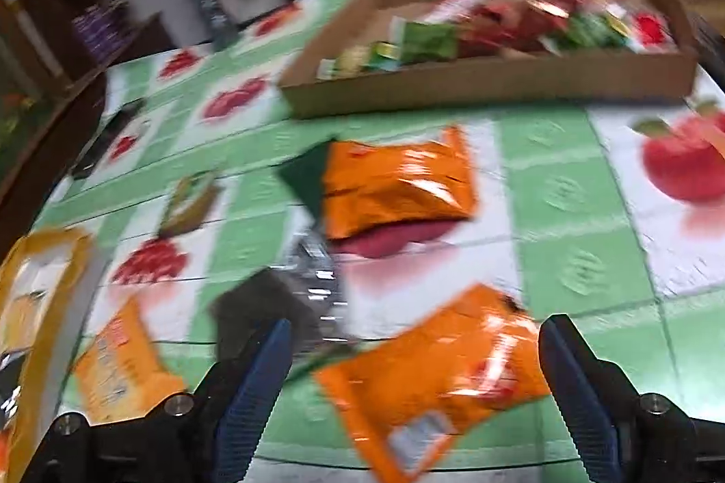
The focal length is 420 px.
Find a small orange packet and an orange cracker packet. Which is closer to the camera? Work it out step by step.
Small orange packet: pixel (373, 187), depth ~ 22.1 cm
Orange cracker packet: pixel (122, 378), depth ~ 18.9 cm
Depths: 18.9 < 22.1
Answer: orange cracker packet
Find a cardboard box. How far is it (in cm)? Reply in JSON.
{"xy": [586, 72], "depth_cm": 22.2}
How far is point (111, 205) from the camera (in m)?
0.365
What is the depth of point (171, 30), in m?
1.539
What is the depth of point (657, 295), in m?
0.157
